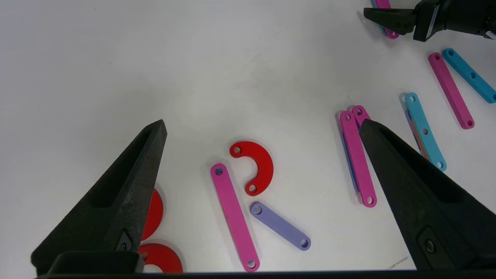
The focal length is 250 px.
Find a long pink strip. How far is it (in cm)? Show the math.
Position in the image: (347, 118)
Endpoints: (344, 111), (370, 207)
Size in the image = sqrt((370 - 344)^2 + (207 - 111)^2) = 99 px
Real size ≈ 12.9 cm
Depth = focal length * real size / size in the image = 250 * 12.9 / 99 = 32.6 cm
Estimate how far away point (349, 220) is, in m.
0.32
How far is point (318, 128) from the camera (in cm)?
33.6
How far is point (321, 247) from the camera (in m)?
0.31
